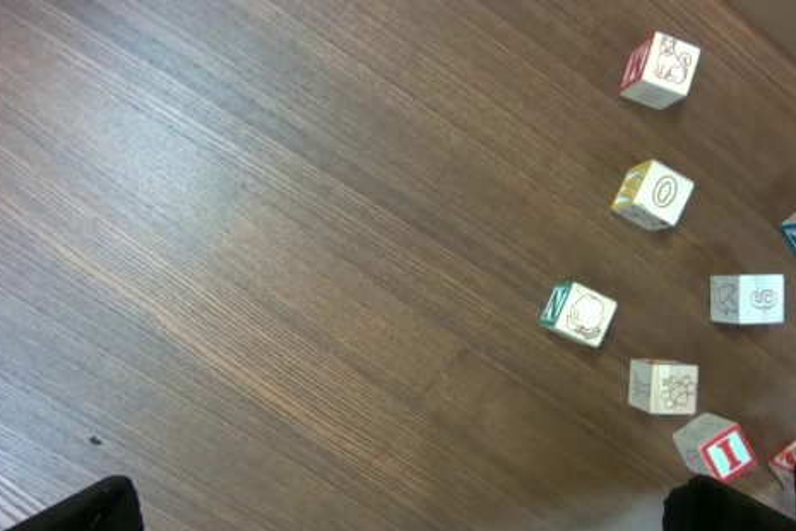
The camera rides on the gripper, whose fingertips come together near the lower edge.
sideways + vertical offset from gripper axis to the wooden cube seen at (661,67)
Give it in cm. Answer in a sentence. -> Aligning the claw with the wooden cube seen at (661,67) in the end effector's frame takes 14.7 centimetres to the right and 5.7 centimetres up.
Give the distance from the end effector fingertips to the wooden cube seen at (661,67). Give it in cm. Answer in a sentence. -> The wooden cube seen at (661,67) is located 32.9 centimetres from the end effector's fingertips.
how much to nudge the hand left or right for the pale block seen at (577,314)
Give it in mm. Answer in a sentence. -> Centering the tool tip on the pale block seen at (577,314) calls for a sideways translation of 97 millimetres to the right.
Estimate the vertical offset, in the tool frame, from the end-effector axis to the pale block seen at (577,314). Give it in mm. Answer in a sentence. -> The up/down offset of the pale block seen at (577,314) from the tool axis, in the gripper's frame, is 75 millimetres down.
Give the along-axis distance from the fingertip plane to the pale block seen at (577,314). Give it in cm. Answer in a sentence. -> Moving straight along its axis, the tool tip reaches the level of the pale block seen at (577,314) after 22.3 centimetres.
